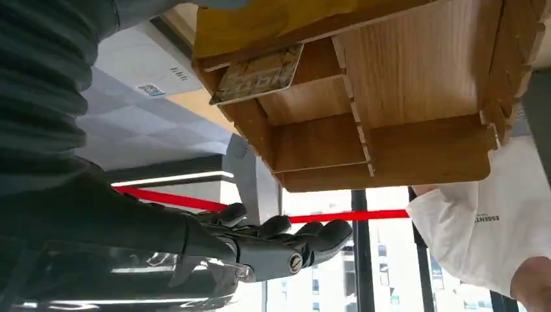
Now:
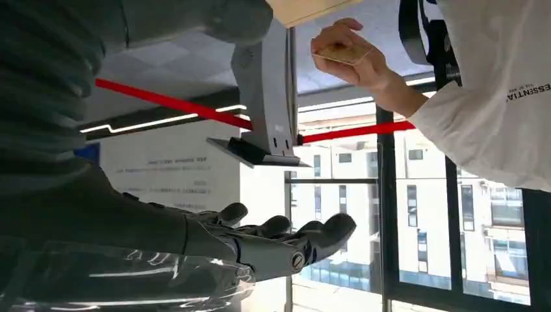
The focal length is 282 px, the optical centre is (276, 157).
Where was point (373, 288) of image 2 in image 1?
out of view
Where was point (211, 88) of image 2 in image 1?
[194, 154]
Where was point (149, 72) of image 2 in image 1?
[134, 139]
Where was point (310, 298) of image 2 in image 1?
out of view
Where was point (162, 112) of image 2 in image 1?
[140, 174]
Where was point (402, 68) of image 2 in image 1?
hidden
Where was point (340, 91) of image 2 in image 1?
hidden
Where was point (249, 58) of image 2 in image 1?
[243, 149]
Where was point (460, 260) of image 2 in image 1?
out of view
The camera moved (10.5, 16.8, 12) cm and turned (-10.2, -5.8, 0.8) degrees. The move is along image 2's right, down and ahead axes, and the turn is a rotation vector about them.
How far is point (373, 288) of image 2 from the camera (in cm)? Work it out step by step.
Same point in image 1: out of view, so can't triangulate
Estimated depth ≈ 339.8 cm
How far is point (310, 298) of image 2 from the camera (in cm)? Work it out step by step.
Same point in image 1: out of view, so can't triangulate
Estimated depth ≈ 382.0 cm
